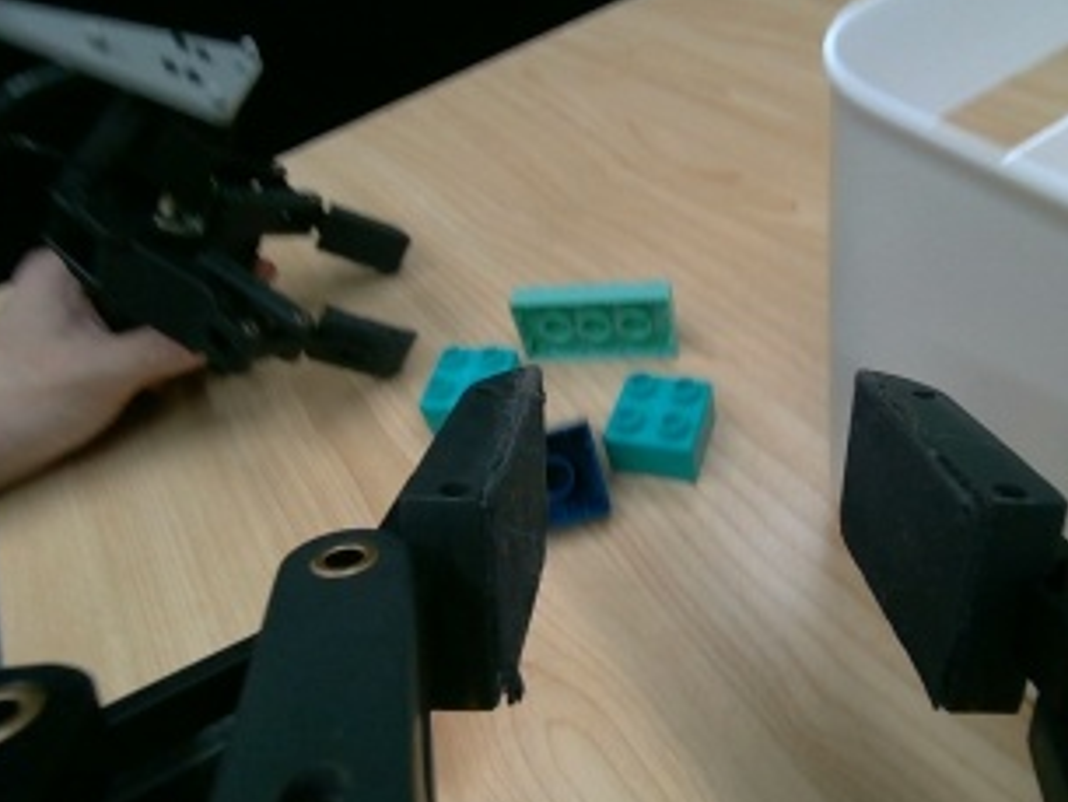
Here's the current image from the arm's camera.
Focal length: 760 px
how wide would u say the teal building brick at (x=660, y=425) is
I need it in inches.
I'd say 1.4 in.
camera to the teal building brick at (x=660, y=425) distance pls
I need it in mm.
The camera is 255 mm from the teal building brick at (x=660, y=425).
